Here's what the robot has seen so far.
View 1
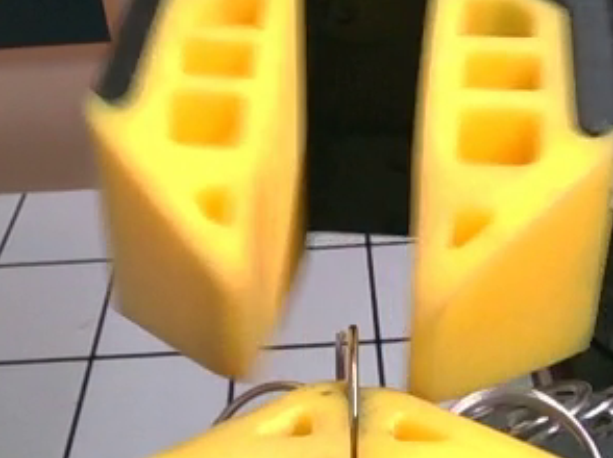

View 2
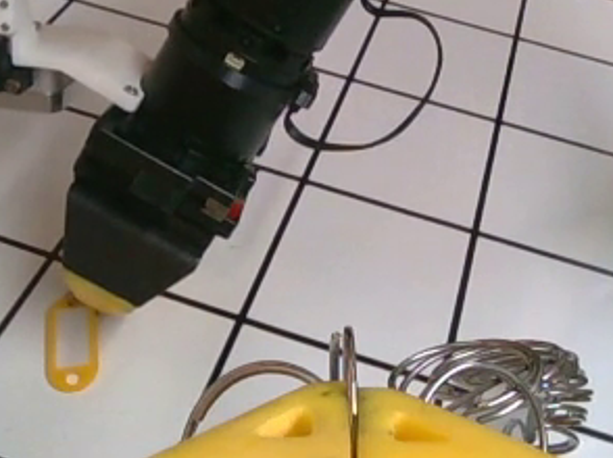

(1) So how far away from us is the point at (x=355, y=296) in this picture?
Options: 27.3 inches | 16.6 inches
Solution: 16.6 inches
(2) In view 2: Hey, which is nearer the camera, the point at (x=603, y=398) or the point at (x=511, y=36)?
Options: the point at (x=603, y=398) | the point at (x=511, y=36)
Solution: the point at (x=603, y=398)
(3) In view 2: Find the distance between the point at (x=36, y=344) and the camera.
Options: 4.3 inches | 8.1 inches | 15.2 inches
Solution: 15.2 inches
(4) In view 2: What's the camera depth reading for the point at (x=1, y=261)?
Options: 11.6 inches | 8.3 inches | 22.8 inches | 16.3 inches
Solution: 16.3 inches
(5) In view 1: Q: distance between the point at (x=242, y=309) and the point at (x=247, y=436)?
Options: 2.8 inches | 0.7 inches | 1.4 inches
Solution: 0.7 inches
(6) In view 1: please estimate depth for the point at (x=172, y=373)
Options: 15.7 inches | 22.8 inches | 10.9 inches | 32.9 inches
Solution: 22.8 inches
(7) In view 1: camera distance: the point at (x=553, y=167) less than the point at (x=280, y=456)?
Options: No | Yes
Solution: No
